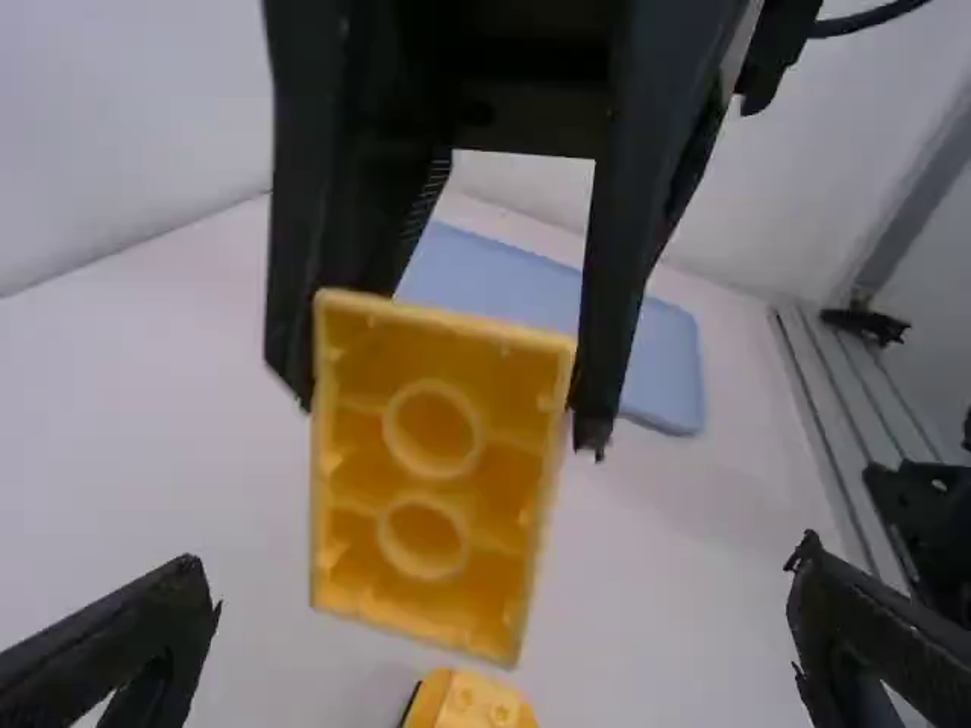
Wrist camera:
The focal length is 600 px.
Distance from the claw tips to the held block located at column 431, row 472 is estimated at 28mm.
